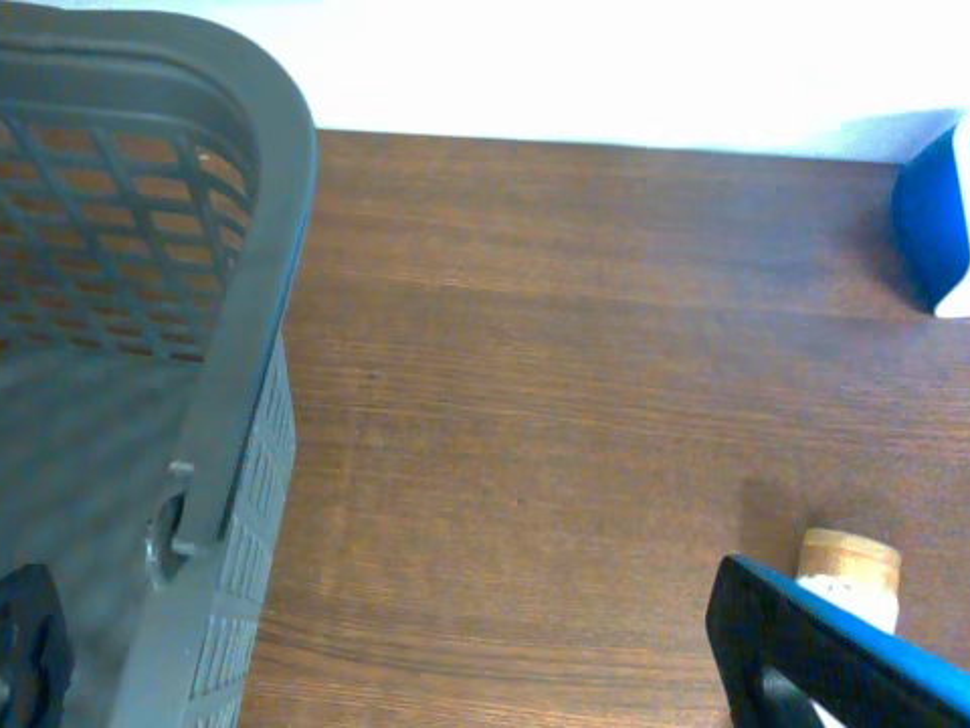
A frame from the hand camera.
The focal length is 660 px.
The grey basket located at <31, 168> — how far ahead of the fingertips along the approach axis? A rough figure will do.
24 cm.

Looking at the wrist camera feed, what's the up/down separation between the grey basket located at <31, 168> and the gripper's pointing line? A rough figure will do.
Up: 2 cm.

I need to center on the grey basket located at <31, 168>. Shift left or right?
Left.

